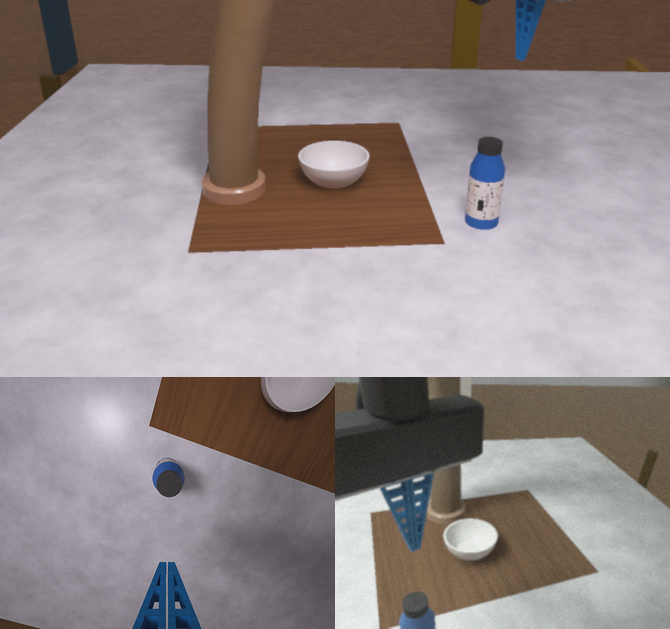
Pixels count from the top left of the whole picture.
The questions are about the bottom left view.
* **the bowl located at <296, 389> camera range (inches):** 10
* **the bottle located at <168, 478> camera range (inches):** 7
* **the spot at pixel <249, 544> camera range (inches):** 14
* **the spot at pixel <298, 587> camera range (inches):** 16
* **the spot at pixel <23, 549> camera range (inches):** 14
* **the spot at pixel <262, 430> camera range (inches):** 11
